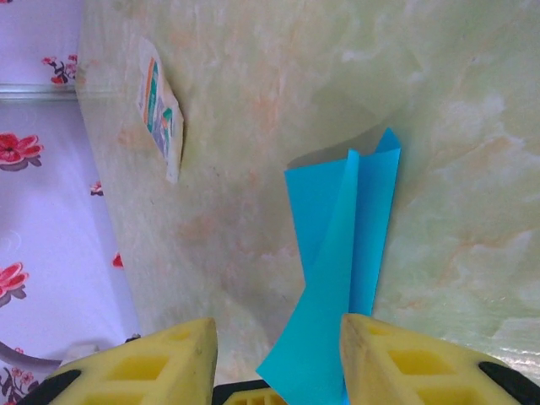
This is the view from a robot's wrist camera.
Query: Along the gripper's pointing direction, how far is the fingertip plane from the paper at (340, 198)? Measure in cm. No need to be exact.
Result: 7 cm
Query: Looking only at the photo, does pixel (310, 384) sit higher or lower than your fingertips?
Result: lower
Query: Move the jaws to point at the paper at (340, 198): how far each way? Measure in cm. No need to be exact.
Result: 3 cm to the right; 1 cm up
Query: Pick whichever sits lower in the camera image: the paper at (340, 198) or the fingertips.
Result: the fingertips
